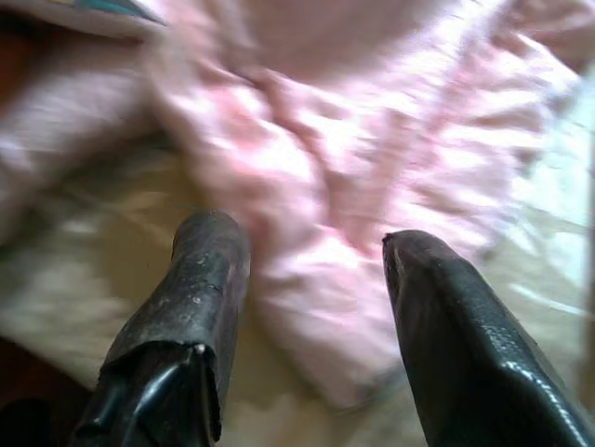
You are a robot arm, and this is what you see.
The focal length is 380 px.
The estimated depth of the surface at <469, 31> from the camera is 205 mm.
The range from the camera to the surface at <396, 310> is 93 mm.
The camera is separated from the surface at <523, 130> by 239 mm.
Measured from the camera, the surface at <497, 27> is 220 mm away.
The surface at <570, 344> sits 209 mm from the camera.
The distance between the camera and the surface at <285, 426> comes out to 203 mm.
